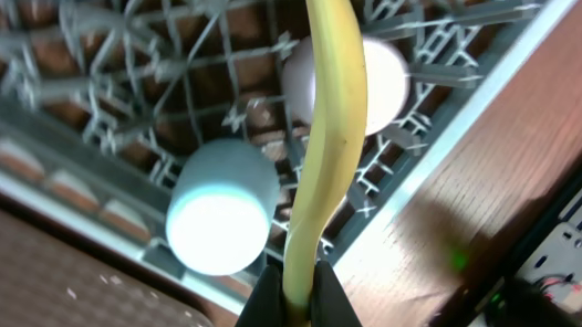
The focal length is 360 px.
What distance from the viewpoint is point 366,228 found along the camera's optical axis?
0.32 metres

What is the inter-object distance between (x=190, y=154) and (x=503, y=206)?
307 millimetres

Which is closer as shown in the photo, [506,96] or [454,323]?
[506,96]

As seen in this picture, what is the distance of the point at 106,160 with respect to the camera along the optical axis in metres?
0.29

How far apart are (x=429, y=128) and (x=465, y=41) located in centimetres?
7.5

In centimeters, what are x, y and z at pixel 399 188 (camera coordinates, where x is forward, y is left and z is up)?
(31.0, -9.4, -2.1)

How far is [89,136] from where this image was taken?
28.9 cm

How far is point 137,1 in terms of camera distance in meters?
0.26

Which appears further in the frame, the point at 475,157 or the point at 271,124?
the point at 475,157

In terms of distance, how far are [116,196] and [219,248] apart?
0.11 meters

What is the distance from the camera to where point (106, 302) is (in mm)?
345

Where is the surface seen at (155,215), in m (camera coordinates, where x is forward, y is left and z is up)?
(0.269, 0.102, -0.040)

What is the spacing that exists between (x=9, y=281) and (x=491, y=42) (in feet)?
1.58

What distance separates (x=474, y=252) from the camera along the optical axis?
14.55 inches

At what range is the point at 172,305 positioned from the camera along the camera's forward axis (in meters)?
0.35

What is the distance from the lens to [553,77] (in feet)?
1.07

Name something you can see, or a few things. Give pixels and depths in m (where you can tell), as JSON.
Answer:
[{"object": "pale pink cup", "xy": [386, 86], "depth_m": 0.206}, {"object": "light blue cup", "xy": [221, 221], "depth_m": 0.196}, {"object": "yellow spoon", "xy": [331, 111]}]
